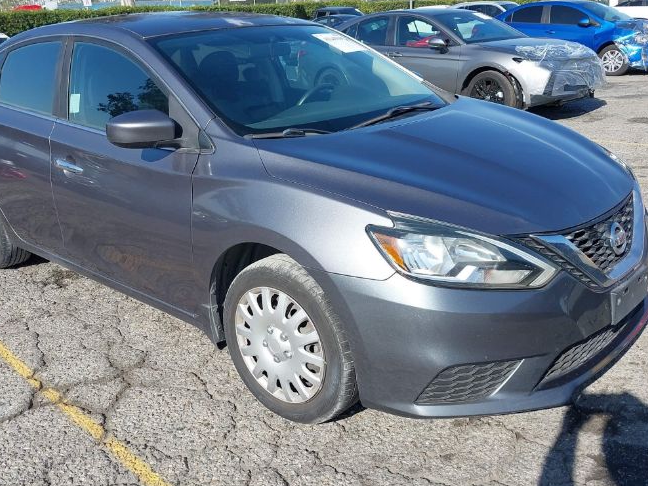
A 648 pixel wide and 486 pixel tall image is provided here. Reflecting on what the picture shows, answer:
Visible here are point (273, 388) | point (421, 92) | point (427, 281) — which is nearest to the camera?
point (427, 281)

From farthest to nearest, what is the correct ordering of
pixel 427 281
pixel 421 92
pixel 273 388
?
pixel 421 92 > pixel 273 388 > pixel 427 281

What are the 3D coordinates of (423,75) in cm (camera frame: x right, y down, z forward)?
(140, -236, 1051)

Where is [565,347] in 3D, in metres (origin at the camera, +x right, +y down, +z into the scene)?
(0.88, 0.38, 2.76)

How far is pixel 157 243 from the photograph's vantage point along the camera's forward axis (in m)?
3.55

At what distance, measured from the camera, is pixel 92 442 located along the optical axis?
10.4 feet

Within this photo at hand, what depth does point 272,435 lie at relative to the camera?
3167 millimetres

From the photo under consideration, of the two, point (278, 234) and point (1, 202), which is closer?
point (278, 234)

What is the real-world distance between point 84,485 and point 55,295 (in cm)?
210

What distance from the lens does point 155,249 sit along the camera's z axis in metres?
3.57

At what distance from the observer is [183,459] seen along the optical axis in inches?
120

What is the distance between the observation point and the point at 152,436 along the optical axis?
320cm

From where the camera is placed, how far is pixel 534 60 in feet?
31.4

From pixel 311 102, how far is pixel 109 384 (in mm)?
1699

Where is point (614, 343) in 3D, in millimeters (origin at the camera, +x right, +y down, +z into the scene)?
(1167, 403, 3045)

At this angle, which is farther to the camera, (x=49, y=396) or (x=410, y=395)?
(x=49, y=396)

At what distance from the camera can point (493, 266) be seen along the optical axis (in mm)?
2671

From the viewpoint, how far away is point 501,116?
13.0ft

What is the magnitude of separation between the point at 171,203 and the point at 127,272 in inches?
23.7

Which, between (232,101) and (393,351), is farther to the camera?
(232,101)

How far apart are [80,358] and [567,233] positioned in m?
2.52

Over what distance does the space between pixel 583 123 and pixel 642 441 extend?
7.42 m

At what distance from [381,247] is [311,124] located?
101 cm
